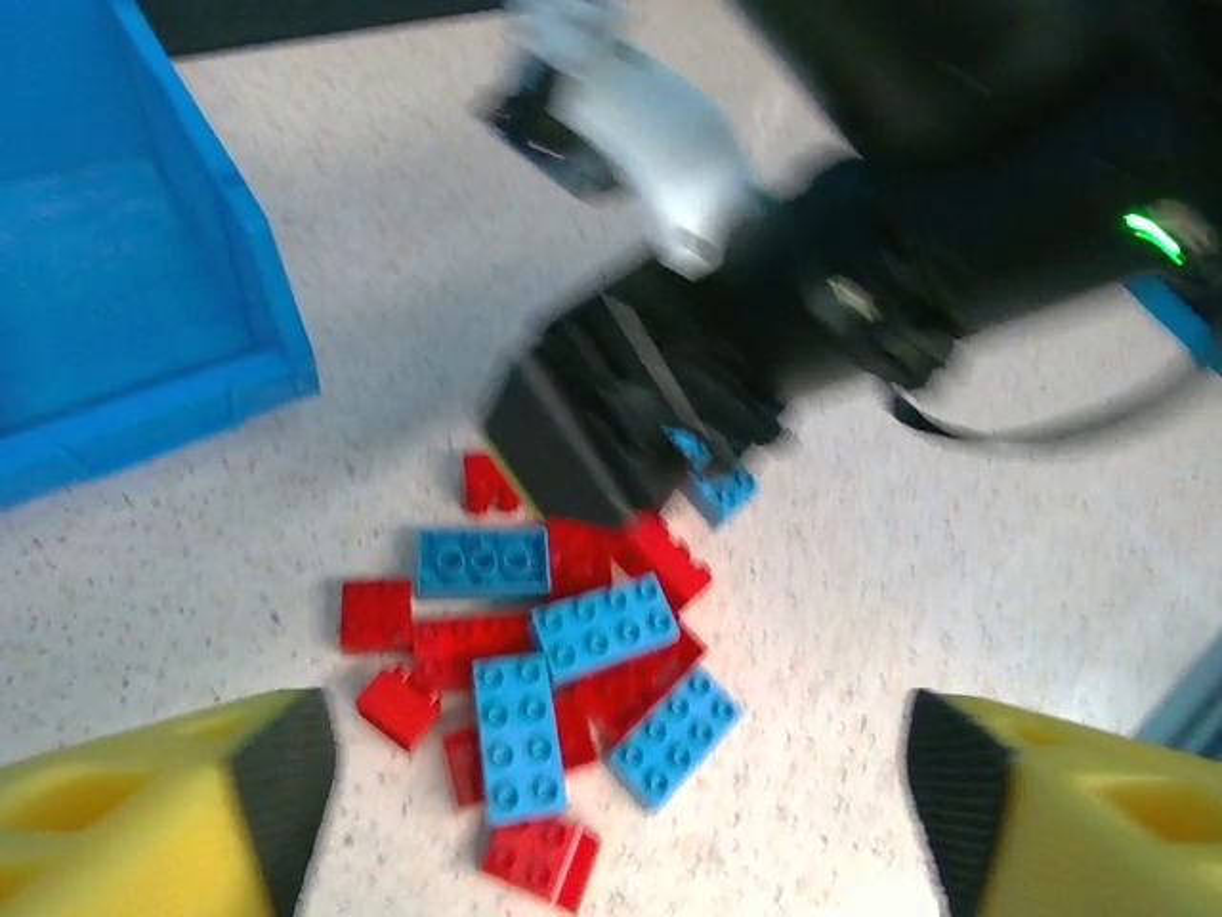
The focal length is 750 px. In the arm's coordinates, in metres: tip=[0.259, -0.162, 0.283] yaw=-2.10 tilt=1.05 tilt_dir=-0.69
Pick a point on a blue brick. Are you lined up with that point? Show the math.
Blue brick: pixel (516, 711)
Where the gripper would land, going straight down: (461, 861)
Offset right in the image ≈ 0.013 m
Offset up in the image ≈ 0.054 m
Image right, in the arm's axes = (cos(yaw), sin(yaw)) = (cos(-2.10), sin(-2.10)) = (-0.505, -0.863)
Image up, in the arm's axes = (-sin(yaw), cos(yaw)) = (0.863, -0.505)
Move = offset right * image right + offset up * image up = 0.013 * (-0.505, -0.863) + 0.054 * (0.863, -0.505) = (0.040, -0.038) m
Goal = tip + move = (0.259, -0.162) + (0.040, -0.038) = (0.299, -0.200) m
Distance to move = sqrt(0.040^2 + (-0.038)^2) = 0.055 m
Lined up (within 0.02 m)? 0.055 >= 0.02, so no
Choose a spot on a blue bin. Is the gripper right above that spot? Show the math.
Blue bin: pixel (149, 319)
Where the gripper would land, going straight down: (461, 861)
Offset right in the image ≈ -0.200 m
Offset up in the image ≈ 0.257 m
Image right, in the arm's axes = (cos(yaw), sin(yaw)) = (cos(-2.10), sin(-2.10)) = (-0.505, -0.863)
Image up, in the arm's axes = (-sin(yaw), cos(yaw)) = (0.863, -0.505)
Move = offset right * image right + offset up * image up = -0.200 * (-0.505, -0.863) + 0.257 * (0.863, -0.505) = (0.323, 0.043) m
Goal = tip + move = (0.259, -0.162) + (0.323, 0.043) = (0.582, -0.119) m
Distance to move = sqrt(0.323^2 + 0.043^2) = 0.326 m
Lined up (within 0.02 m)? 0.326 >= 0.02, so no
